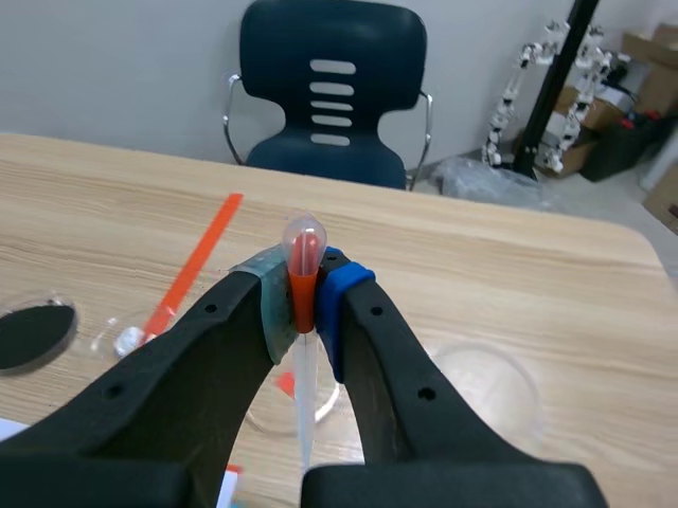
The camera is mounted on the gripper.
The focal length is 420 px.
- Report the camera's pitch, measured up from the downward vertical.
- Approximately 44°
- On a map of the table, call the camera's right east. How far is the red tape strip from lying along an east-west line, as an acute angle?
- Approximately 78°
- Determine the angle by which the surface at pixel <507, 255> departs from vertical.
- Approximately 90°
